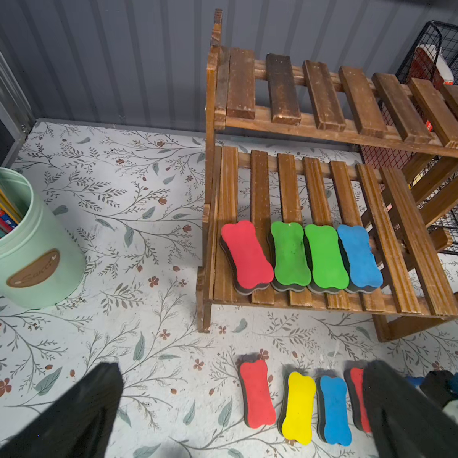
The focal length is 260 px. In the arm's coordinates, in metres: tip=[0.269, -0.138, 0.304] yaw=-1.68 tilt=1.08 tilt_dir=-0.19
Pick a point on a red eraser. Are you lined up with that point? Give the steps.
Red eraser: at (246, 255)
Spot straight below the gripper: (208, 405)
Gap right in the image ≈ 0.026 m
Gap up in the image ≈ 0.114 m
Image right, in the arm's axes = (cos(yaw), sin(yaw)) = (cos(-1.68), sin(-1.68)) = (-0.109, -0.994)
Image up, in the arm's axes = (-sin(yaw), cos(yaw)) = (0.994, -0.109)
Move = gap right * image right + gap up * image up = 0.026 * (-0.109, -0.994) + 0.114 * (0.994, -0.109) = (0.110, -0.038) m
Goal = tip + move = (0.269, -0.138) + (0.110, -0.038) = (0.379, -0.176) m
Length of the move = sqrt(0.110^2 + (-0.038)^2) = 0.116 m
Lined up (within 0.02 m)? 0.116 >= 0.02, so no
